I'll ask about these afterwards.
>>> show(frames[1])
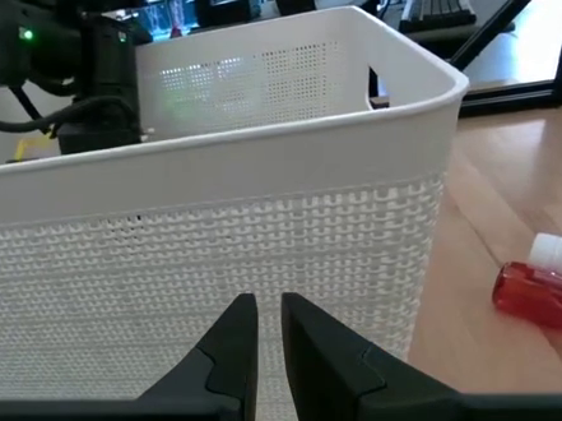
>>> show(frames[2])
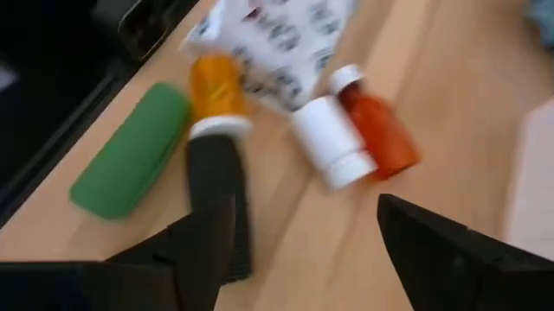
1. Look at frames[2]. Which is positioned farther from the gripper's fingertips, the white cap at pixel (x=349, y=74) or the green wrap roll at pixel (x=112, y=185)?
the white cap
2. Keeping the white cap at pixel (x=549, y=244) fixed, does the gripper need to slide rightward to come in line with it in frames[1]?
yes
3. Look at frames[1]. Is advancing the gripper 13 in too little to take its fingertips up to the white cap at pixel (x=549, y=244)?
no
